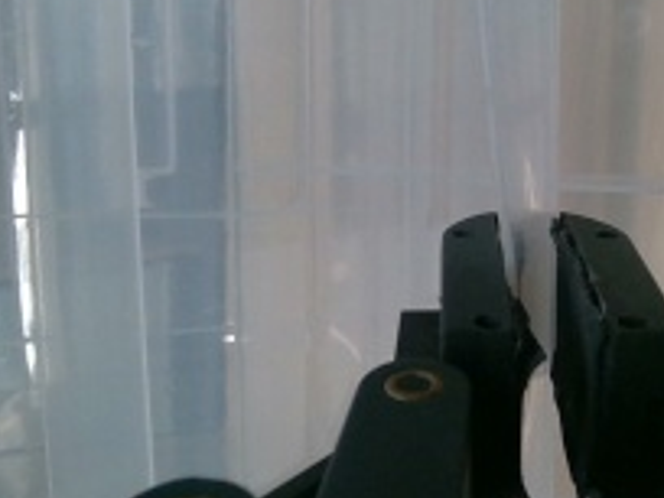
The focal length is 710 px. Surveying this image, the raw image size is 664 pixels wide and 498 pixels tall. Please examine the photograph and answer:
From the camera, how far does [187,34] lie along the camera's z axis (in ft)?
0.781

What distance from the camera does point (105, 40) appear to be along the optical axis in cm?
24.4

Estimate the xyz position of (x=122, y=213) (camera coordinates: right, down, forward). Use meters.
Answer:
(-0.069, -0.012, 0.253)

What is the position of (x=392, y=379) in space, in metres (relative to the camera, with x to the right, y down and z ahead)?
(0.007, 0.014, 0.075)

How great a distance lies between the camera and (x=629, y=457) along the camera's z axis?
7.7 centimetres

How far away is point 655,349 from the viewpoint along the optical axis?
7.4cm

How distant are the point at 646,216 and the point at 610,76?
0.060 meters

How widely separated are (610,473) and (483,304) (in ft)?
0.081

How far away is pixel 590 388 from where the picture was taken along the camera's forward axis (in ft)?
0.261

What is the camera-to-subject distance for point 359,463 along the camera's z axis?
0.064m

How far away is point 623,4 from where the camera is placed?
269 mm

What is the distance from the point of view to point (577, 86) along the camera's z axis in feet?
0.950
